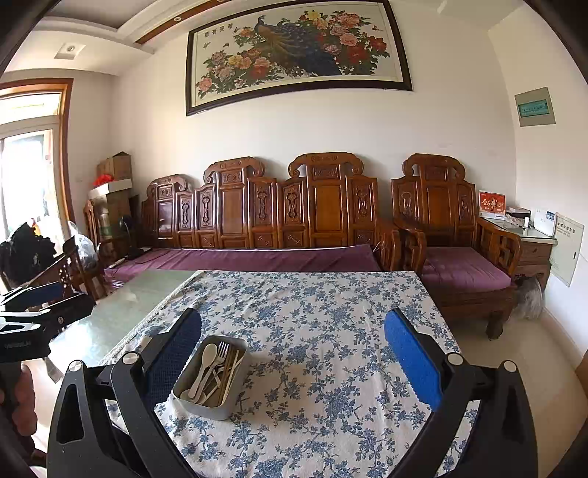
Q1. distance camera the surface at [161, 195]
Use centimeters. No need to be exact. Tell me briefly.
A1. In this image, the depth of the surface at [161, 195] is roughly 180cm.

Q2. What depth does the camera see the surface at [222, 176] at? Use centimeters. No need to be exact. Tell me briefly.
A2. In this image, the depth of the surface at [222, 176] is roughly 165cm.

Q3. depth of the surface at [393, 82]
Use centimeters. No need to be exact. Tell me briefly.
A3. Along the camera's viewing axis, the surface at [393, 82] is 118cm out.

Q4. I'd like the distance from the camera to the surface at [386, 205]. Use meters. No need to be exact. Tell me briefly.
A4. From where the picture was taken, the surface at [386, 205] is about 1.51m away.

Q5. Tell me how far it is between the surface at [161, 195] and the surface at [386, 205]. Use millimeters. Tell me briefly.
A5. The distance separating the surface at [161, 195] and the surface at [386, 205] is roughly 1916mm.

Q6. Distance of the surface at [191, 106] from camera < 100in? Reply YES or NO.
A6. YES

